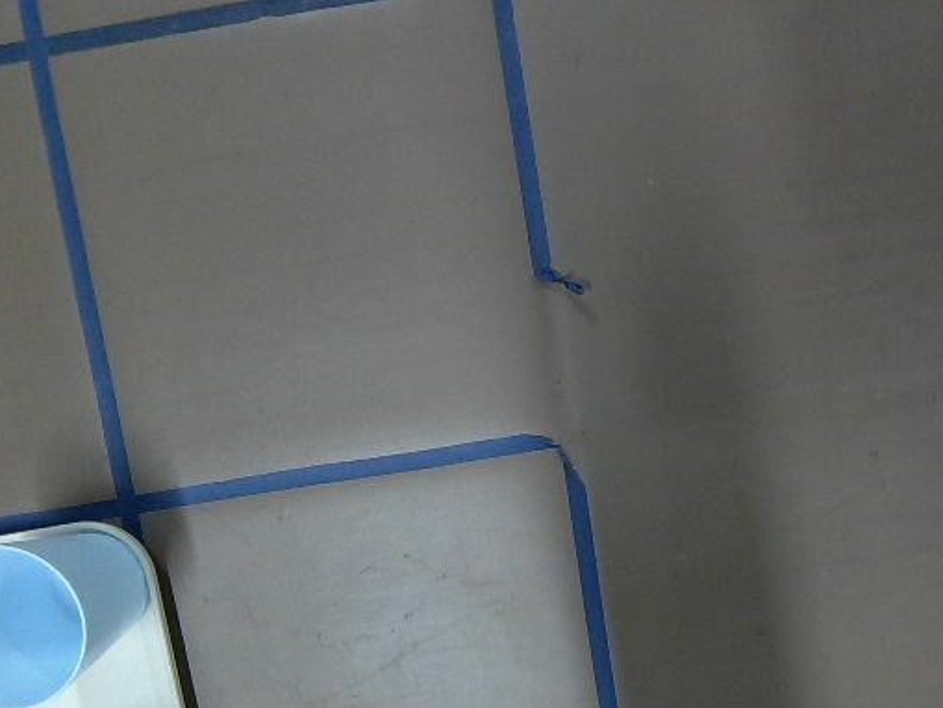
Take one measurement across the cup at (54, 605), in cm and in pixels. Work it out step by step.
Actual span ~ 7.6 cm
Edges: (54, 534), (54, 695)
Apparent span = 695 - 534 = 161 px
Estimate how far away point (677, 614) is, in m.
0.47
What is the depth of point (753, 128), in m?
0.44
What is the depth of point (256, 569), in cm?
46.6
